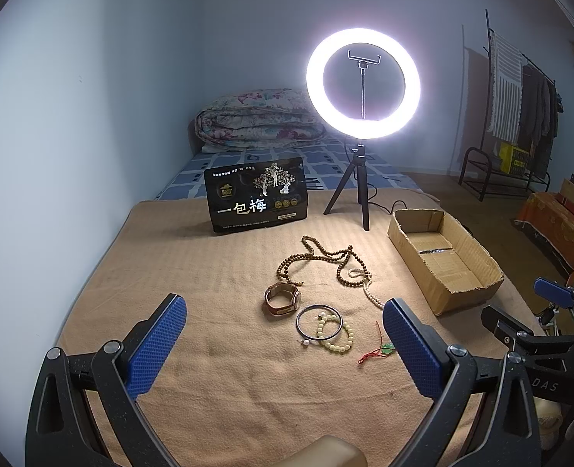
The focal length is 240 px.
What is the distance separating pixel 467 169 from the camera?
1.896 metres

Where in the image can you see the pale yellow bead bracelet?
(335,336)

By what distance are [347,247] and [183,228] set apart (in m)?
0.403

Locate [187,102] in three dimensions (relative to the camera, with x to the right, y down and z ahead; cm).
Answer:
(-53.3, -70.2, 105.9)

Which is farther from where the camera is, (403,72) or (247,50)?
(247,50)

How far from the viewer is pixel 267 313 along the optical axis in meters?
0.367

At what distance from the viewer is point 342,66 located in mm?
422

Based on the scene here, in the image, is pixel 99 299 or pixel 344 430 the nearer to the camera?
pixel 344 430

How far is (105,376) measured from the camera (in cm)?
4.8

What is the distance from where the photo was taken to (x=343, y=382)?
10.47 inches

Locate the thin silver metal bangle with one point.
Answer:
[319, 321]

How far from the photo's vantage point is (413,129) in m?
1.720

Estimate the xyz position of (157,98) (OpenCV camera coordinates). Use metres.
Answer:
(-0.512, -0.536, 0.736)

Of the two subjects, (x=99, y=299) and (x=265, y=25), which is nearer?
(x=99, y=299)

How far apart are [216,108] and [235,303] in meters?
1.067

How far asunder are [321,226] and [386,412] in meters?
0.438

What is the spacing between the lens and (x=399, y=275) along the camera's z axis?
43.0cm

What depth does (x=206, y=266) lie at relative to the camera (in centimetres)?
45.9

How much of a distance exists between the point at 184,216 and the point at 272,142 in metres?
0.790
